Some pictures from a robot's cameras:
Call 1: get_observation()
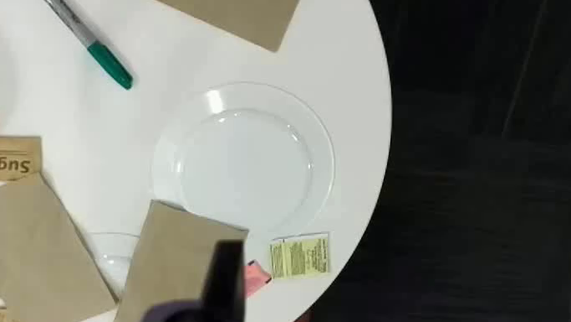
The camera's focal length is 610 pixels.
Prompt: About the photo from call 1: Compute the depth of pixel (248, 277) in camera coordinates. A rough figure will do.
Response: 0.7 m

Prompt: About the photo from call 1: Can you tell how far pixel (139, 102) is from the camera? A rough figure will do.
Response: 0.6 m

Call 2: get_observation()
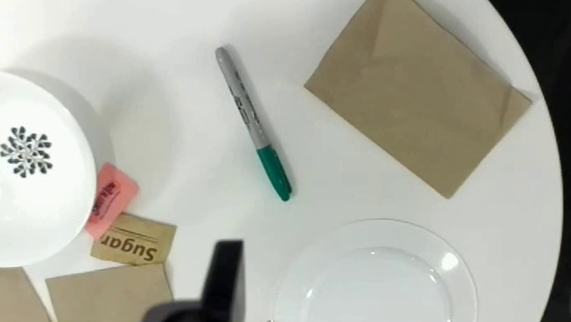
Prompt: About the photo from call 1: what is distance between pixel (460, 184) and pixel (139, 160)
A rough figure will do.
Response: 1.1 m

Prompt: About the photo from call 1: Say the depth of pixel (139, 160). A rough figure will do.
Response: 0.6 m

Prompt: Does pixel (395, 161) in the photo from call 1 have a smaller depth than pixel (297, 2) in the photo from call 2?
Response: no

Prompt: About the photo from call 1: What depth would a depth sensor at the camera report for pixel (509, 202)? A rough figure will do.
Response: 1.6 m

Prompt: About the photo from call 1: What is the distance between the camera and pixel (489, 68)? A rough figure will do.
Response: 1.5 m

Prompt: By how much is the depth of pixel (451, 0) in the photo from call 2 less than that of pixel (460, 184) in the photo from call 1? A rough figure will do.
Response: 1.1 m

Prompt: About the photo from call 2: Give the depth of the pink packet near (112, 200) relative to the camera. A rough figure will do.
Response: 0.5 m

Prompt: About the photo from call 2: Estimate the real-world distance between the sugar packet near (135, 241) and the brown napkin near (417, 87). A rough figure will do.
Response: 0.3 m

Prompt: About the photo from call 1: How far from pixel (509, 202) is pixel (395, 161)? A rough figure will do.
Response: 0.3 m

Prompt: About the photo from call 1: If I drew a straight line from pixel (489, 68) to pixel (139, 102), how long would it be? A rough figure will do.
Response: 1.1 m

